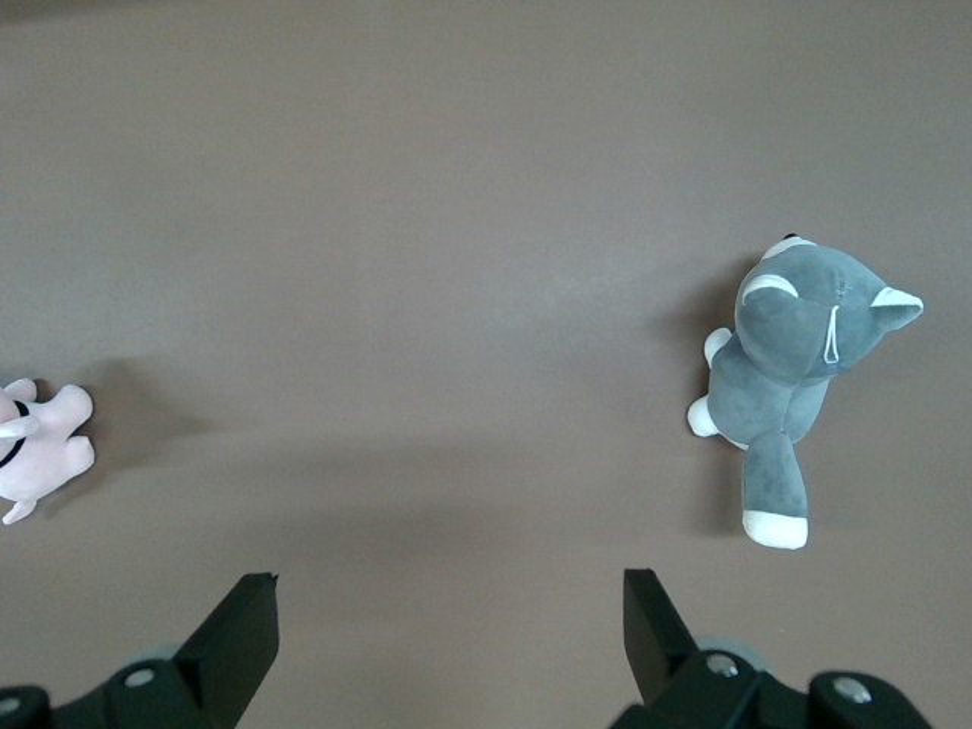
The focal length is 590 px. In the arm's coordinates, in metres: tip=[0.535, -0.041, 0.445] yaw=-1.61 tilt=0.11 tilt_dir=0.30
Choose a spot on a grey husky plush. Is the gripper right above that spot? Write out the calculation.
Grey husky plush: pixel (795, 371)
Going straight down, the gripper lands at: (492, 420)
Offset right in the image ≈ 0.256 m
Offset up in the image ≈ 0.051 m
Image right, in the arm's axes = (cos(yaw), sin(yaw)) = (cos(-1.61), sin(-1.61)) = (-0.039, -0.999)
Image up, in the arm's axes = (-sin(yaw), cos(yaw)) = (0.999, -0.039)
Move = offset right × image right + offset up × image up = 0.256 × (-0.039, -0.999) + 0.051 × (0.999, -0.039) = (0.041, -0.258) m
New position = tip + move = (0.535, -0.041) + (0.041, -0.258) = (0.576, -0.299) m
Length of the move = √(0.041² + (-0.258)²) = 0.261 m
Lined up (within 0.02 m)? 0.261 ≥ 0.02, so no
